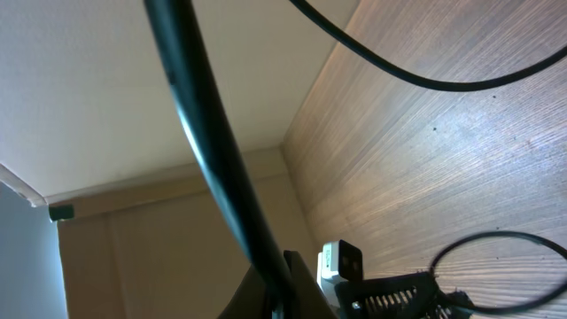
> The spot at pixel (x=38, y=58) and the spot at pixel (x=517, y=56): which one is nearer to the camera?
The spot at pixel (x=517, y=56)
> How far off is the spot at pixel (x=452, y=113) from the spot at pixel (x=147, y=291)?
Roughly 89.3 cm
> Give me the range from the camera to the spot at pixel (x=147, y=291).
Roughly 83.7 cm
